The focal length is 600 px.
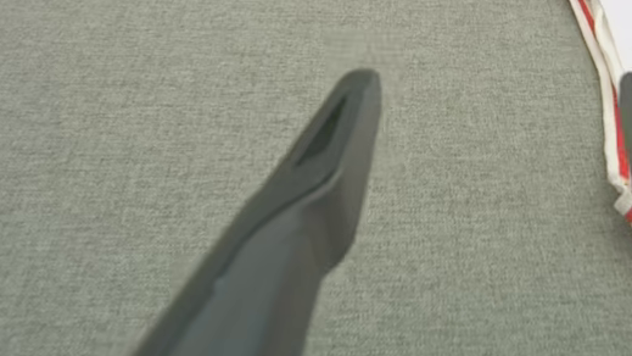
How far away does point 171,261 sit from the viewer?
0.21 meters

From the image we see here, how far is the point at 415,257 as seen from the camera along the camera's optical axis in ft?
0.65

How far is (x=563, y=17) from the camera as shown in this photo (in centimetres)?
25.8

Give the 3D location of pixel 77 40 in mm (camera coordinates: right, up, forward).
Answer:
(-98, 58, 274)

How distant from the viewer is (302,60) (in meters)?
0.25

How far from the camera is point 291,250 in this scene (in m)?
0.08

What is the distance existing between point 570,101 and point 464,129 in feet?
0.15

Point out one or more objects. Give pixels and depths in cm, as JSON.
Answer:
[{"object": "grey bench", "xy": [67, 43], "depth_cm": 27.4}]

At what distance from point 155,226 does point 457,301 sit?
9.9cm

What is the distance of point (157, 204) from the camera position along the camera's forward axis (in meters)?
0.22

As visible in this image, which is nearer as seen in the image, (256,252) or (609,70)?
(256,252)

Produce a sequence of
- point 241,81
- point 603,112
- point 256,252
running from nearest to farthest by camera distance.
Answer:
point 256,252 < point 603,112 < point 241,81

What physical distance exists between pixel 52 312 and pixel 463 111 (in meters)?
0.14

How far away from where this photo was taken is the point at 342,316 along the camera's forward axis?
19.1cm

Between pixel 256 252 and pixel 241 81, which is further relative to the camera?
pixel 241 81

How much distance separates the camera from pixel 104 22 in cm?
28.0

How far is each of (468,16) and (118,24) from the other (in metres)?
0.15

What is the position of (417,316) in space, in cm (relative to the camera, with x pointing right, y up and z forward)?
(3.1, -4.1, 18.7)
